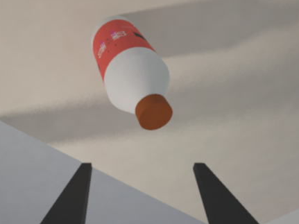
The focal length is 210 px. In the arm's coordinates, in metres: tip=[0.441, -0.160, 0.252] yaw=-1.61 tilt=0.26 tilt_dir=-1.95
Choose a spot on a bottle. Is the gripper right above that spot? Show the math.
Bottle: at (132, 71)
Where the gripper would land: (86, 19)
Gap right in the picture ≈ 0.024 m
Gap up in the picture ≈ -0.007 m
Picture right, in the arm's axes = (cos(yaw), sin(yaw)) = (cos(-1.61), sin(-1.61)) = (-0.039, -0.999)
Picture up, in the arm's axes = (-sin(yaw), cos(yaw)) = (0.999, -0.039)
Move = gap right · picture right + gap up · picture up = 0.024 · (-0.039, -0.999) + (-0.007) · (0.999, -0.039) = (-0.008, -0.024) m
New position = tip + move = (0.441, -0.160) + (-0.008, -0.024) = (0.433, -0.184) m
Length of the move = √((-0.008)² + (-0.024)²) = 0.025 m
Lined up (within 0.02 m)? 0.025 ≥ 0.02, so no
